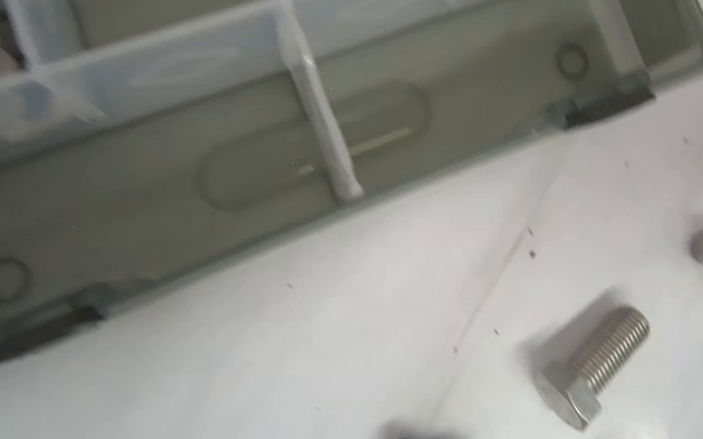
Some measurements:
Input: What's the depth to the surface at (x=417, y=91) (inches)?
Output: About 8.7 inches.
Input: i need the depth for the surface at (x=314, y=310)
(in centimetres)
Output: I'd say 21.3 centimetres.
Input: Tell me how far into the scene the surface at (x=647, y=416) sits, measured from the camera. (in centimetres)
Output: Its depth is about 22.0 centimetres.
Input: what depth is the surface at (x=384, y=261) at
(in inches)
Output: Close to 8.5 inches.
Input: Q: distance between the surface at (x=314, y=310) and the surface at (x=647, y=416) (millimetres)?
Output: My estimate is 148 millimetres.
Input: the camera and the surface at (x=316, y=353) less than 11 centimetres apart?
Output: Nope
